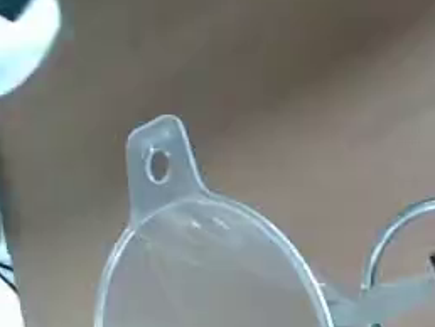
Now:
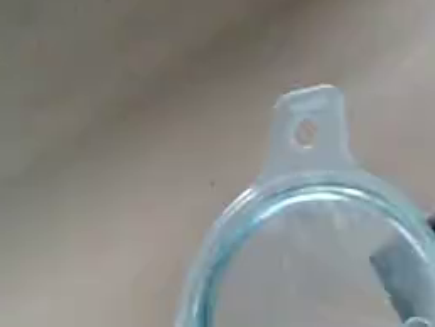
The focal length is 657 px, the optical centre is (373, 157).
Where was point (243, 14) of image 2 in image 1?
[325, 54]
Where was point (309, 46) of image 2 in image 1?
[380, 84]
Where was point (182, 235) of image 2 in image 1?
hidden
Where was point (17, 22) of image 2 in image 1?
[126, 48]
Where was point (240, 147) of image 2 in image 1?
[318, 165]
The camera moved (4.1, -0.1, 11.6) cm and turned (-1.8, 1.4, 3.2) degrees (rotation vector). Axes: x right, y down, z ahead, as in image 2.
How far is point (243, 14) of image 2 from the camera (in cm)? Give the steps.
Match in image 1: (325, 54)
Lens distortion: small
Corrected for the turn = (325, 54) rotated by (1.8, -1.4, -3.2) degrees = (302, 36)
Shift in x = 302 - 243 = 59 px
Pixels from centre = 302 - 373 = -71 px
Depth = (focal length * move right - pixels from centre * move ahead) / shift = (657 * 4.1 - (-71) * 11.6) / 59 = (2693.7 - (-823.6)) / 59 = 3517.3 / 59 = 59.6 cm
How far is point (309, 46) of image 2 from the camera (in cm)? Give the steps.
Match in image 1: (380, 84)
Lens distortion: small
Corrected for the turn = (380, 84) rotated by (1.8, -1.4, -3.2) degrees = (359, 63)
Shift in x = 359 - 309 = 50 px
Pixels from centre = 359 - 373 = -14 px
Depth = (focal length * move right - pixels from centre * move ahead) / shift = (657 * 4.1 - (-14) * 11.6) / 50 = (2693.7 - (-162.4)) / 50 = 2856.1 / 50 = 57.1 cm
